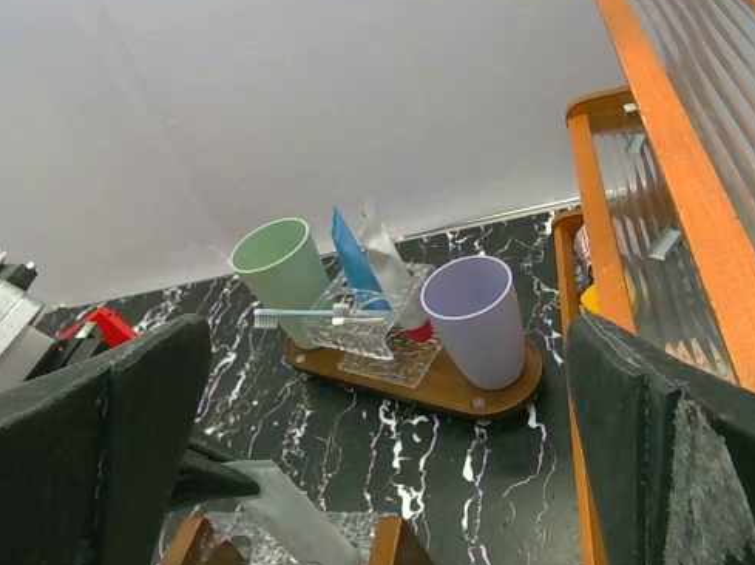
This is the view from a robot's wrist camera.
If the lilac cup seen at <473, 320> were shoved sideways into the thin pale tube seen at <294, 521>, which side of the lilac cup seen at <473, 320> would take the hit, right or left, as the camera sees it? left
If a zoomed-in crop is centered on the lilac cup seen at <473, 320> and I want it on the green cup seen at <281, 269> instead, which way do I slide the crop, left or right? left
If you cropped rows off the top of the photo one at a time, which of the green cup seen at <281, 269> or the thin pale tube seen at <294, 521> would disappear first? the green cup
